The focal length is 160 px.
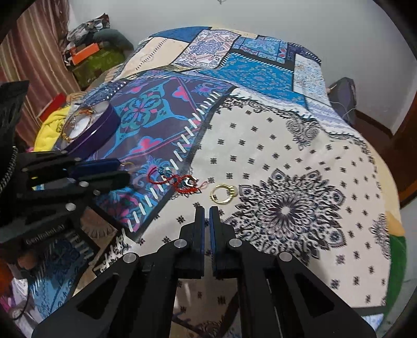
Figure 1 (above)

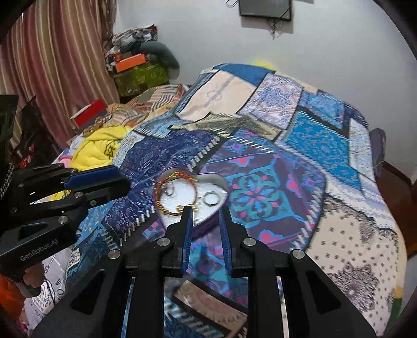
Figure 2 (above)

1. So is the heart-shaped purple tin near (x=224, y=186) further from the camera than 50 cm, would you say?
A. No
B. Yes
A
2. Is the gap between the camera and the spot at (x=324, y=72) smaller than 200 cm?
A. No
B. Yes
B
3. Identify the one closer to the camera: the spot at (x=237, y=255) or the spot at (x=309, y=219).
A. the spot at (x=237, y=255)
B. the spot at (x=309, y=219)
A
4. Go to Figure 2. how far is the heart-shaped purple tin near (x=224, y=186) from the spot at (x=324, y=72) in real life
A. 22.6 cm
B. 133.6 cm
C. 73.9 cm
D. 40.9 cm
B
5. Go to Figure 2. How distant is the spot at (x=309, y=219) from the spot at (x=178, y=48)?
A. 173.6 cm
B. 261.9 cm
A
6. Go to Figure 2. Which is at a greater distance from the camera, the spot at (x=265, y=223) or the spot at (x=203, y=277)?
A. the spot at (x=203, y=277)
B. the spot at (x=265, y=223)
B
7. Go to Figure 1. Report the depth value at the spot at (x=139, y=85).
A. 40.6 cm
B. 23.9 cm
B
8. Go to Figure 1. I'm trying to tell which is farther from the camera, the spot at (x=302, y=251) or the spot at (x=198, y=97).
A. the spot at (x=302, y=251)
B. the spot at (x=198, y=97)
B
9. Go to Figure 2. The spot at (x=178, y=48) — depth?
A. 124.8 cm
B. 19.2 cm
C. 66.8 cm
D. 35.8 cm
A
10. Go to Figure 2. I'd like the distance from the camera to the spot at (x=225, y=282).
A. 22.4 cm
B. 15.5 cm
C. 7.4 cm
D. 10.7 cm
B
